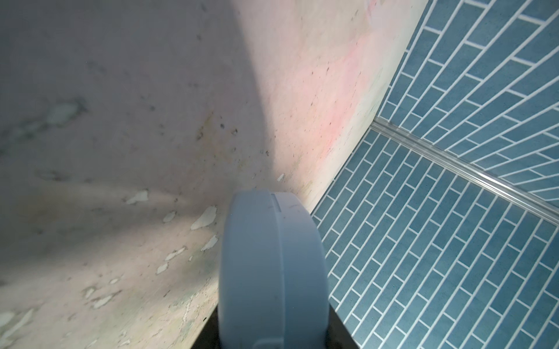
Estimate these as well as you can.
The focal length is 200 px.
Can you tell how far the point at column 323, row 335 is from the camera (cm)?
Close to 6.9 cm.
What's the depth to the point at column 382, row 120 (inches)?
27.5 in from the camera.
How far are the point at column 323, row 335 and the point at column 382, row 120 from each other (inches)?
Around 30.8 in, point to point.
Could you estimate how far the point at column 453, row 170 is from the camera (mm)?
Looks like 647 mm.
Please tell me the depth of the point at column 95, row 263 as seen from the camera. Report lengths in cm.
Roughly 7.7 cm.
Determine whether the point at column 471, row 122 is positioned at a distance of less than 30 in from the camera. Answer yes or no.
Yes
